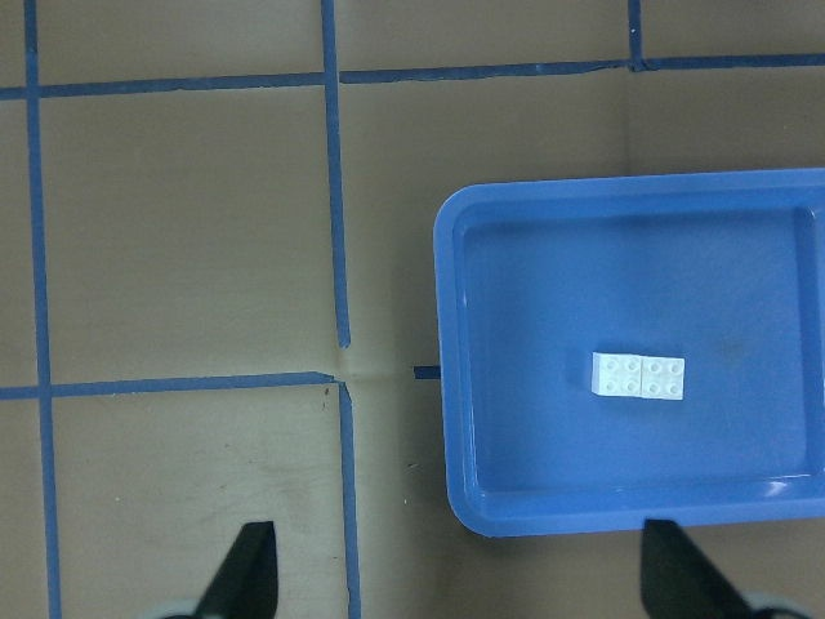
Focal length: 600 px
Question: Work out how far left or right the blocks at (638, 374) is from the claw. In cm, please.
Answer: 15.9 centimeters right.

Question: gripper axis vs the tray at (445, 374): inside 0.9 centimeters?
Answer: No.

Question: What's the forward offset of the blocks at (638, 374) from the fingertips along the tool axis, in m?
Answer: ~0.299 meters.

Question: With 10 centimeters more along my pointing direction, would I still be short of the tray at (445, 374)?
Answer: Yes.

